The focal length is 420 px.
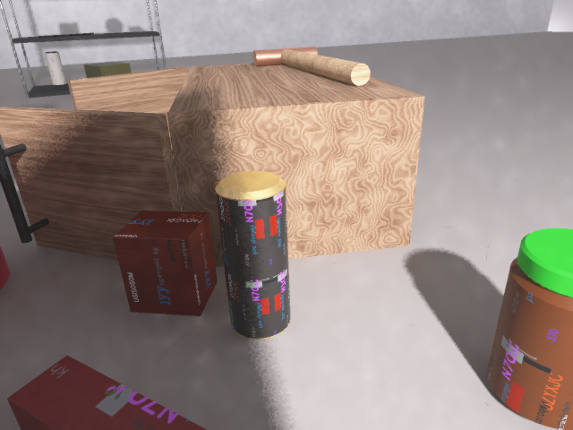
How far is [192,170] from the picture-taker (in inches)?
16.14

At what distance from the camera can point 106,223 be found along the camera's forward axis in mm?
456

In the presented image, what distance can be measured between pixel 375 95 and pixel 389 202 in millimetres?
114

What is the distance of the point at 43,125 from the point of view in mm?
428

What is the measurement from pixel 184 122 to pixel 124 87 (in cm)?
37.4

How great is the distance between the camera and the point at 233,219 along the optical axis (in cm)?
30.4

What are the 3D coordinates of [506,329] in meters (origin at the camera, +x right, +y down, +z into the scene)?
(0.141, 0.073, 0.270)

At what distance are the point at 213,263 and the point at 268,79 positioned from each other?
0.941ft

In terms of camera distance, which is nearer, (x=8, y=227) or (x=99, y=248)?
(x=99, y=248)

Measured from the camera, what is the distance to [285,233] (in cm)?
32.6

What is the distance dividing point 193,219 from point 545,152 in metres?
0.699

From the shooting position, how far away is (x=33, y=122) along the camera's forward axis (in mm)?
431

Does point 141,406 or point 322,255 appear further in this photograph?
point 322,255

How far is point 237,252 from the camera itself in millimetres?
315

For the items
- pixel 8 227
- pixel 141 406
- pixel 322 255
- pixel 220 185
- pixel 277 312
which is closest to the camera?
pixel 141 406

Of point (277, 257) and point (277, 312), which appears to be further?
point (277, 312)

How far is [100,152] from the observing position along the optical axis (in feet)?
1.367

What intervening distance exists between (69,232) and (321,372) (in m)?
0.337

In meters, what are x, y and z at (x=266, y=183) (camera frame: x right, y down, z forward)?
(-0.015, -0.024, 0.311)

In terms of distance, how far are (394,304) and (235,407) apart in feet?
0.572

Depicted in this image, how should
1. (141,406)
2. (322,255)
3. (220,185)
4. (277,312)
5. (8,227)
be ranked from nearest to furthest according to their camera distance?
(141,406) → (220,185) → (277,312) → (322,255) → (8,227)

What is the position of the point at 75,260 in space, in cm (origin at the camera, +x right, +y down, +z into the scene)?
(-24.3, 5.2, 48.4)

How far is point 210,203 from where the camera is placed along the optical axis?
42.7cm
